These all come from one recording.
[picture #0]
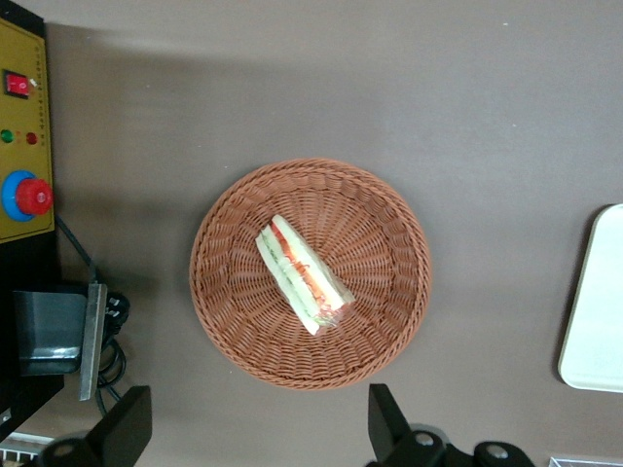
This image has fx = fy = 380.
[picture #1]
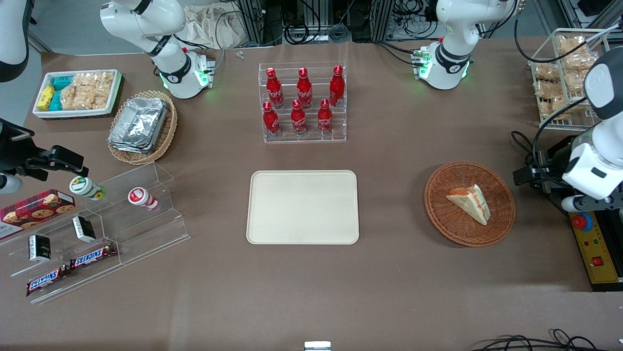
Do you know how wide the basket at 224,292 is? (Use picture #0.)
11.5 inches
